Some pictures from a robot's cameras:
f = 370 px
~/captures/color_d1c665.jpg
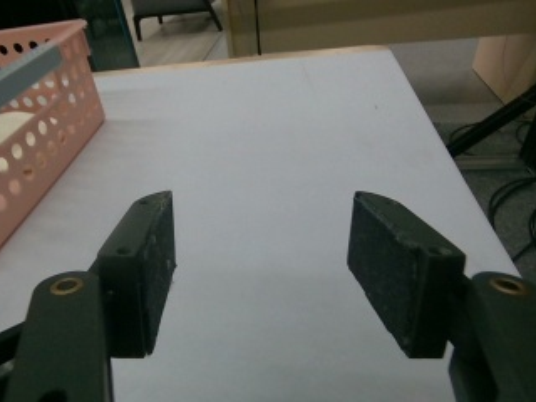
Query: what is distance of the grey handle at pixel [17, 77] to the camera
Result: 193mm
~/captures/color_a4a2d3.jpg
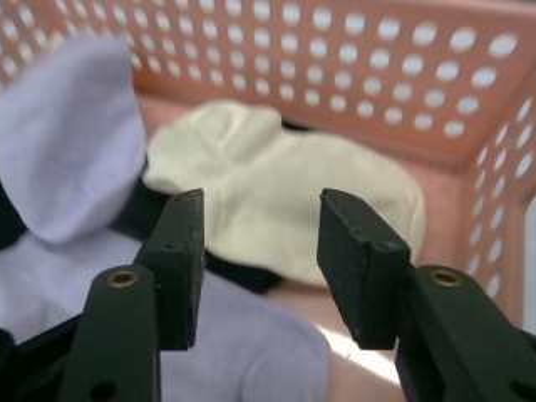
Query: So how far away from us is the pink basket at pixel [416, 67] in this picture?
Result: 173mm
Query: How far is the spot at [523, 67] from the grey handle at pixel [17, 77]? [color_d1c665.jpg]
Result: 1757mm
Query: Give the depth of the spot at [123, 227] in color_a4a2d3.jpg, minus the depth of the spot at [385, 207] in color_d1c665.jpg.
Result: 84mm
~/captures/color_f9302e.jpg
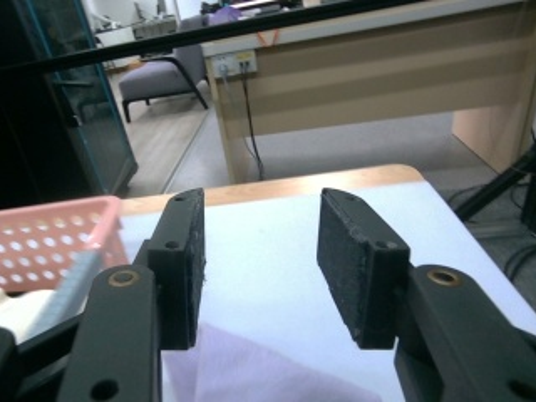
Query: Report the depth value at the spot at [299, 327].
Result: 239mm
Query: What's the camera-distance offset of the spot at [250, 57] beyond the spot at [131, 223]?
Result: 956mm
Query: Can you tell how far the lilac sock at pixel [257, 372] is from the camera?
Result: 212mm
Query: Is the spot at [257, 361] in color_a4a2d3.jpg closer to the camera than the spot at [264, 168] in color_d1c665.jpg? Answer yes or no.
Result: Yes
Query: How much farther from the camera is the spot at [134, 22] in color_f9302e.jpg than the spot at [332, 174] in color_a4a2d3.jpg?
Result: 4221mm
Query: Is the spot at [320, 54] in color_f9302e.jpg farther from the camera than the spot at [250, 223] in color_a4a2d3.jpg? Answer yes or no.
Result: Yes
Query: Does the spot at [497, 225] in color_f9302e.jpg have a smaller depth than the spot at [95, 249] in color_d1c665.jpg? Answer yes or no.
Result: No
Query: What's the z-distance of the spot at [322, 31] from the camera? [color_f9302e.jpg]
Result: 1295mm
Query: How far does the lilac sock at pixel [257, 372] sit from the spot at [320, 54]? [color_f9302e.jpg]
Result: 1314mm
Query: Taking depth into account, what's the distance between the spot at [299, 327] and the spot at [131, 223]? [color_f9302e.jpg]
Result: 228mm
